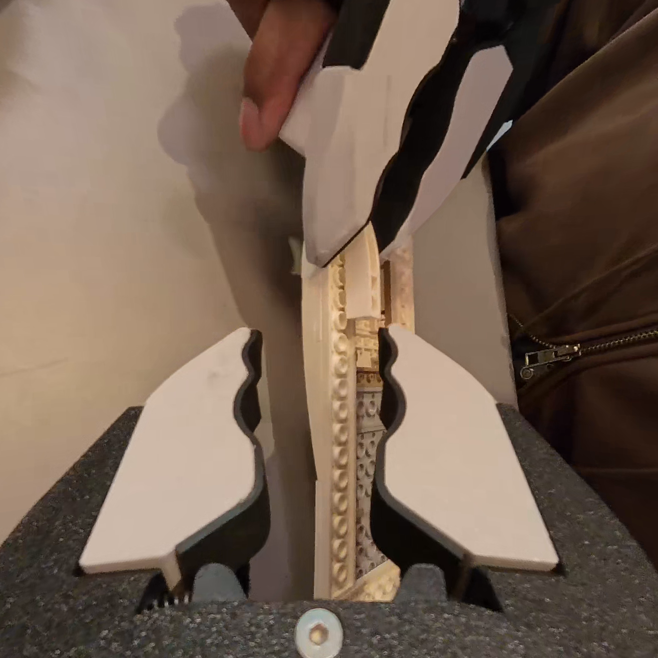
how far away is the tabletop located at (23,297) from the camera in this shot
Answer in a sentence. The estimated depth of the tabletop located at (23,297) from the camera is 12.5 centimetres.
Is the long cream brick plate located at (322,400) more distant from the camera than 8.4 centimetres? Yep
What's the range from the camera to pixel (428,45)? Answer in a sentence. The camera is separated from pixel (428,45) by 12.2 centimetres.
